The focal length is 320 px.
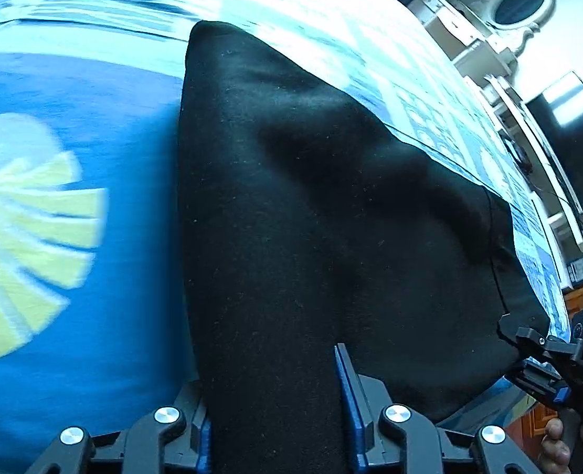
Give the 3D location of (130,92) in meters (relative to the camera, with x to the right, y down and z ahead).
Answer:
(-0.100, -0.094, 0.172)

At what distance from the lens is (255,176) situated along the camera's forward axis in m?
0.12

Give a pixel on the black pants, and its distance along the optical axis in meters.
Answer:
[310,228], 0.129 meters

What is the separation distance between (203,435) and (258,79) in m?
0.16

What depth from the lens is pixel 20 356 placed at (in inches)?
3.36

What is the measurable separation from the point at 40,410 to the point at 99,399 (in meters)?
0.03

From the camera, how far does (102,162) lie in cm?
14.3

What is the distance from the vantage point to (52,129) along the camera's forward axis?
0.437ft

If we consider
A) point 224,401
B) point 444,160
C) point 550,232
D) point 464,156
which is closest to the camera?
point 224,401

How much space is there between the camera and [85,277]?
4.55 inches

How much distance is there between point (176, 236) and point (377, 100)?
0.32 m

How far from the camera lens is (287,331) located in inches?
3.65

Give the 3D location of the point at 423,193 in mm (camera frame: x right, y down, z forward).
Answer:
(87, -30, 201)

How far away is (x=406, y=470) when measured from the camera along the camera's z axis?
5.1 centimetres

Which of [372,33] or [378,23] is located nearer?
[372,33]

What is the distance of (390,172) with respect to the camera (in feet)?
0.59

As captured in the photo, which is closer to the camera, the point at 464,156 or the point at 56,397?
the point at 56,397

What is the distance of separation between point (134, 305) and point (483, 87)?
2638mm

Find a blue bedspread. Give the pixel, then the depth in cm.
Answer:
(37, 302), 9.9 cm
